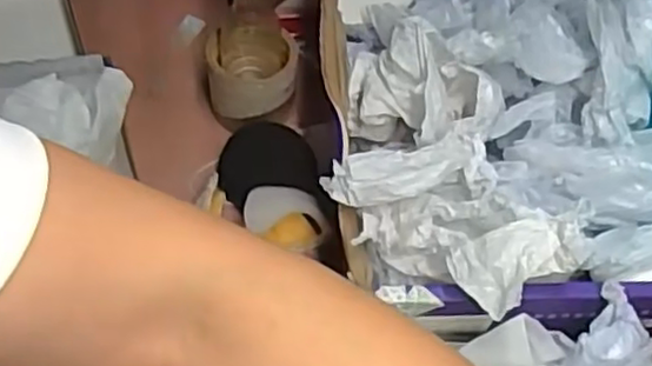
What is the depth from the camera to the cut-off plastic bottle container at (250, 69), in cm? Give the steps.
Edge pixels: (229, 12), (229, 126)
Actual span across the view ≈ 11.2 cm
Span in pixels = 126 − 12 = 114 px
Focal length ≈ 780 px
Distance from the camera = focal length × actual span ÷ span in pixels = 780 × 11.2 ÷ 114 = 76.6 cm
